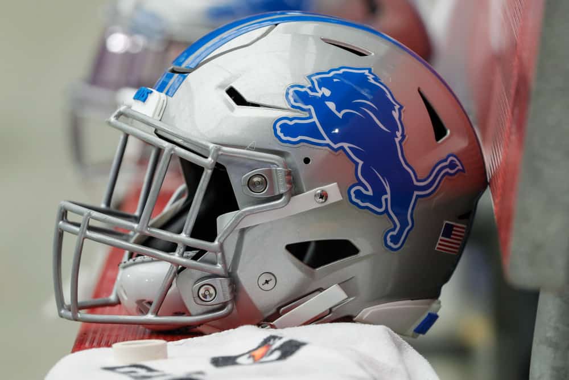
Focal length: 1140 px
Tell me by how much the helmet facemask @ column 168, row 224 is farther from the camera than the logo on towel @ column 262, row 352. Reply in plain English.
Just about 14.9 cm.
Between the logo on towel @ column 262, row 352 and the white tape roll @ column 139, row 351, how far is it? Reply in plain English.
~8.9 cm
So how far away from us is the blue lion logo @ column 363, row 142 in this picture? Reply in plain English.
The camera is 90.0 cm from the blue lion logo @ column 363, row 142.
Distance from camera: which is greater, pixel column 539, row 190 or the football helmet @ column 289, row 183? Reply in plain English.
The football helmet @ column 289, row 183 is further.
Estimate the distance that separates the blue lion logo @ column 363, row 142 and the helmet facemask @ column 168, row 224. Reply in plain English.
18.6 cm
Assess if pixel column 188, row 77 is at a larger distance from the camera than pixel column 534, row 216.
yes
